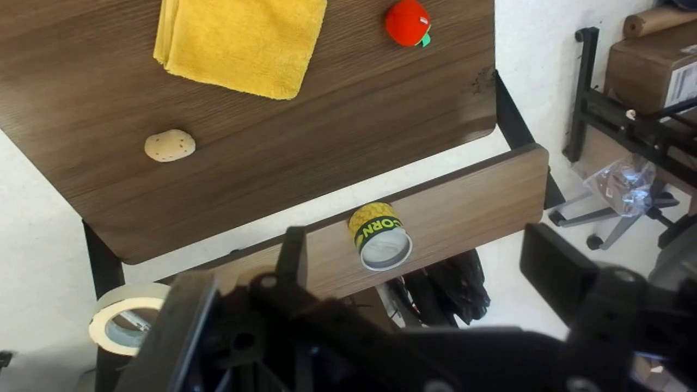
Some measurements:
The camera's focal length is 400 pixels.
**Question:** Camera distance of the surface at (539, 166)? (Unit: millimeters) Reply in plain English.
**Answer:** The camera sees the surface at (539, 166) at a depth of 564 mm.

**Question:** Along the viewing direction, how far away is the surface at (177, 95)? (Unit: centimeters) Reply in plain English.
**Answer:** The range from the camera to the surface at (177, 95) is 49.6 cm.

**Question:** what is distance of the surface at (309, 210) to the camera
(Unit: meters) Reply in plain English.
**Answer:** Looking through the camera, the surface at (309, 210) is about 1.465 m away.

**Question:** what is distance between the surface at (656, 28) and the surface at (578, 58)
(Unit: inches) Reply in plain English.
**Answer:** As the crow flies, the surface at (656, 28) to the surface at (578, 58) is 9.2 in.

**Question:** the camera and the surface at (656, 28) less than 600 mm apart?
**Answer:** No

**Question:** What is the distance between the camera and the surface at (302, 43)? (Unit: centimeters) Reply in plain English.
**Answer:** In this image, the depth of the surface at (302, 43) is roughly 47.7 cm.

